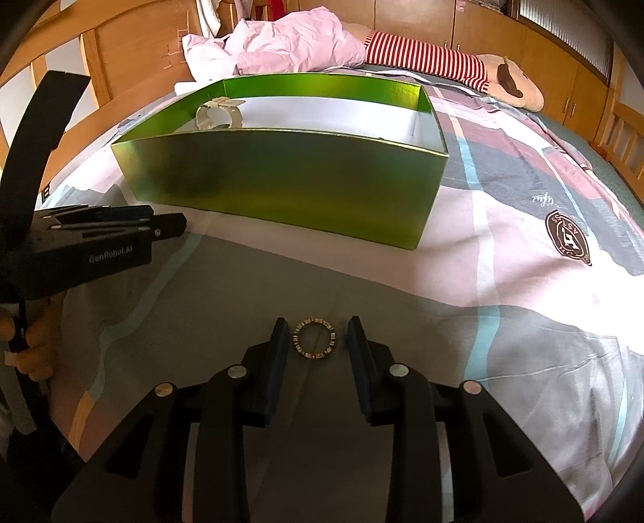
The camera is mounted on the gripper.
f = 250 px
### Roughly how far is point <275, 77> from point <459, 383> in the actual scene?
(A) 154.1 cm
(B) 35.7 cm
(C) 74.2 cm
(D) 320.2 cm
(B)

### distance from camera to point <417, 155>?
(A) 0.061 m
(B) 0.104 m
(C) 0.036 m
(B)

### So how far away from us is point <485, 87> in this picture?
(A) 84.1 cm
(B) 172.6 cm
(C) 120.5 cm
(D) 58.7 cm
(D)

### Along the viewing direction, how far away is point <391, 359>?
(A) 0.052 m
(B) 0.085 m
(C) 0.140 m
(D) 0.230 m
(B)

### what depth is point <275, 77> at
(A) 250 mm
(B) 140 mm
(A)

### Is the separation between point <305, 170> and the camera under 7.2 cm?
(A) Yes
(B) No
(B)

